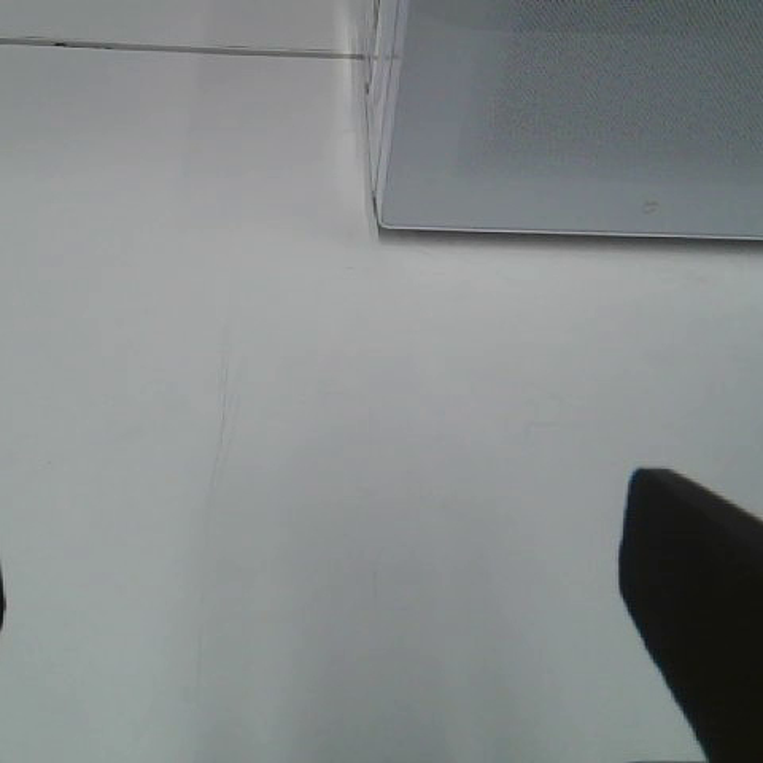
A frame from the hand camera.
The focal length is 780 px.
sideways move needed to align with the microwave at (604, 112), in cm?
Roughly 18 centimetres to the right for the microwave at (604, 112).
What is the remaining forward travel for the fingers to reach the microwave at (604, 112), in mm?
Roughly 380 millimetres ahead of the tips.
